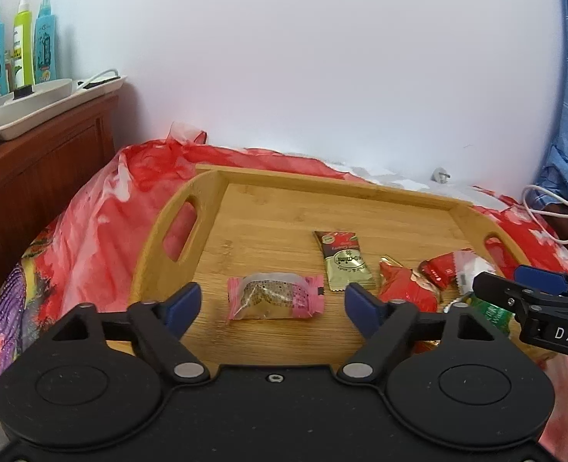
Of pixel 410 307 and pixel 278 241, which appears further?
pixel 278 241

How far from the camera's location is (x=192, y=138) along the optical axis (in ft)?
1.590

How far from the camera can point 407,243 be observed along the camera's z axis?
27.8 cm

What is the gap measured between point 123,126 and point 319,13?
0.429m

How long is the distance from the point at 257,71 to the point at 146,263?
394mm

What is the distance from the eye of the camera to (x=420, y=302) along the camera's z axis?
165 millimetres

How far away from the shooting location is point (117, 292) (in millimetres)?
192

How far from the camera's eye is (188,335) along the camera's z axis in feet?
0.557

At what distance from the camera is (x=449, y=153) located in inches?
19.80

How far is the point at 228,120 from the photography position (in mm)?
489

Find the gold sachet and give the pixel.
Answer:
(344,259)

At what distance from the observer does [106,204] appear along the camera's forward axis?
0.947ft

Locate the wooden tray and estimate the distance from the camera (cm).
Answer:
(316, 182), 33.2 cm

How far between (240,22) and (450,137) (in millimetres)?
448

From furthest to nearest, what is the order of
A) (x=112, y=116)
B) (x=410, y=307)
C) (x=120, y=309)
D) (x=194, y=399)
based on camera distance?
(x=112, y=116) → (x=120, y=309) → (x=410, y=307) → (x=194, y=399)

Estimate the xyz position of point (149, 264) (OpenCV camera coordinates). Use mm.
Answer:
(-89, 23, 177)

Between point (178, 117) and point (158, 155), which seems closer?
point (158, 155)

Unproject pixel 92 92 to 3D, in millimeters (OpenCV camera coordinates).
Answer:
(-290, -207, 326)

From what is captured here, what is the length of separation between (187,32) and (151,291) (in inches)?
17.57
